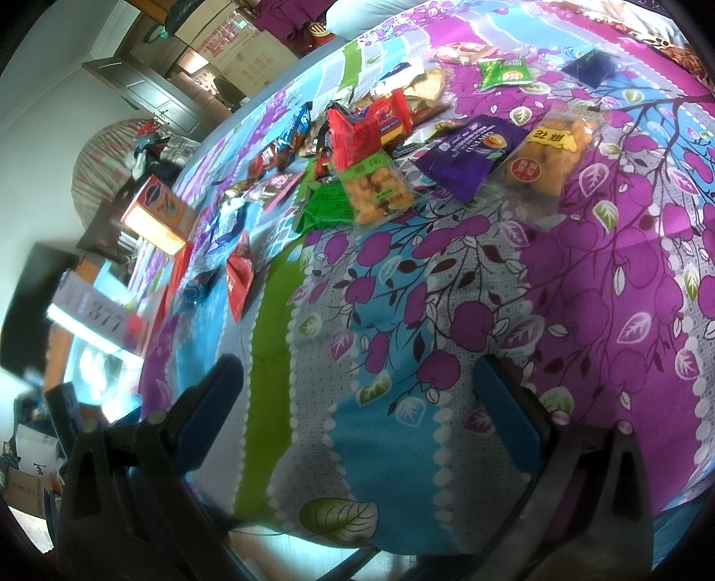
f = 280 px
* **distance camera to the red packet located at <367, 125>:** 16.0cm
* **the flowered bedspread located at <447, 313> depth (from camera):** 10.8cm
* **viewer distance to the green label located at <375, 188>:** 16.3cm
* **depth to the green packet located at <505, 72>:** 15.4cm
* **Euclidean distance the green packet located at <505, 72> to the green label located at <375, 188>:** 16.8cm
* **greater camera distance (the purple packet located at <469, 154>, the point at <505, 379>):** the purple packet located at <469, 154>
